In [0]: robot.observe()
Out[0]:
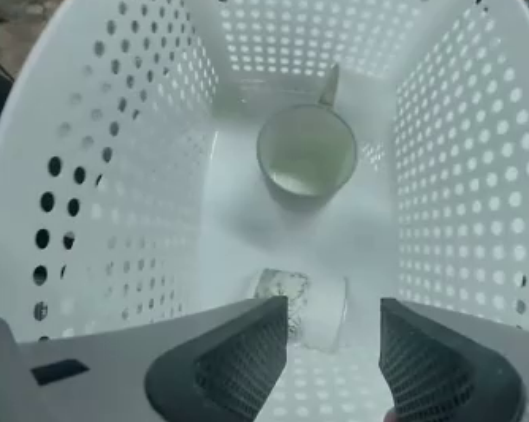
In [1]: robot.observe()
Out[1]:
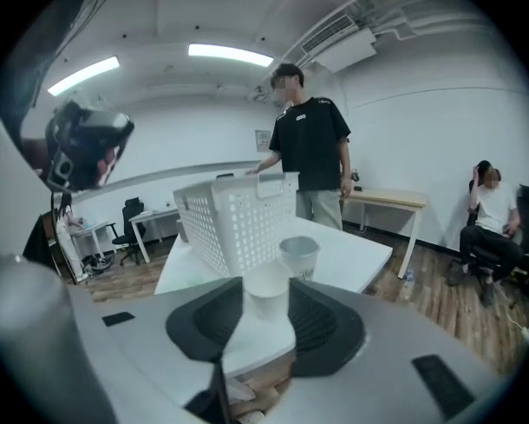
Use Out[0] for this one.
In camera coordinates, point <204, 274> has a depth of 26.9 cm.
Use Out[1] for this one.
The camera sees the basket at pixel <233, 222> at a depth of 20.5 cm.
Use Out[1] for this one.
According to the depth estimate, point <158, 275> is 140.9 cm from the camera.
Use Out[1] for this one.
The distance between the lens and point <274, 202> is 27.4 cm.
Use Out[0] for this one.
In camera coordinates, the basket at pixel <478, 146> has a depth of 11.8 cm.
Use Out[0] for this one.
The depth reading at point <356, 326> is 24.1 cm.
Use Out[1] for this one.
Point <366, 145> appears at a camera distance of 170.3 cm.
